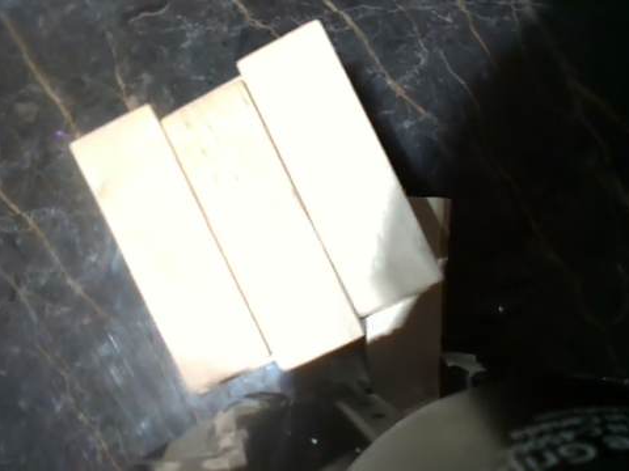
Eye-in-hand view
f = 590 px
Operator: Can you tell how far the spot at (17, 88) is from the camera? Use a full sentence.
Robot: The spot at (17, 88) is at a depth of 23.4 centimeters.
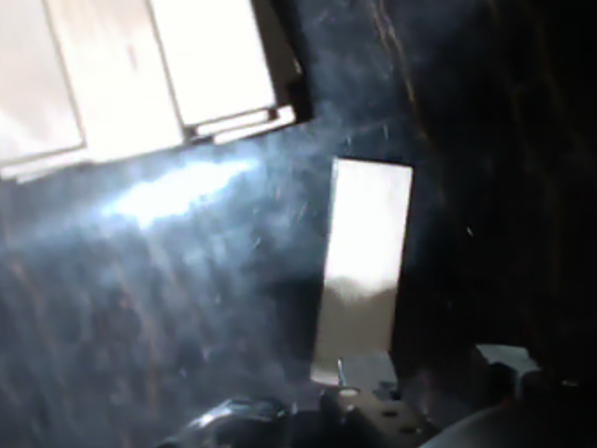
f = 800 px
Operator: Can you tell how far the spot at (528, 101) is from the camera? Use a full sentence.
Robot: The spot at (528, 101) is at a depth of 27.2 centimeters.
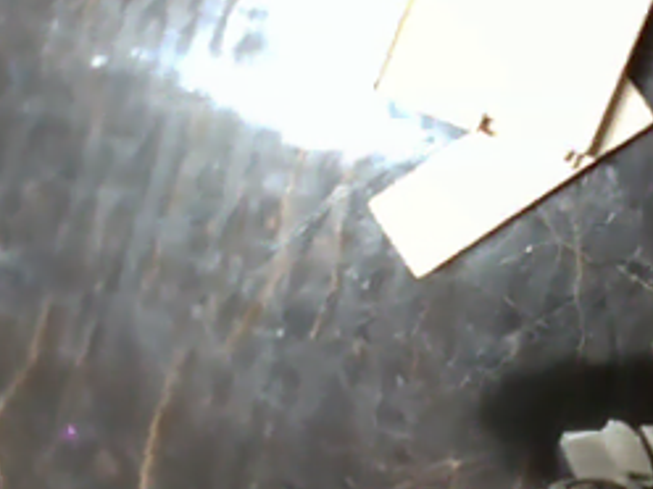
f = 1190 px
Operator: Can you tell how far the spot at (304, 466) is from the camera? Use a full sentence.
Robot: The spot at (304, 466) is at a depth of 35.4 centimeters.
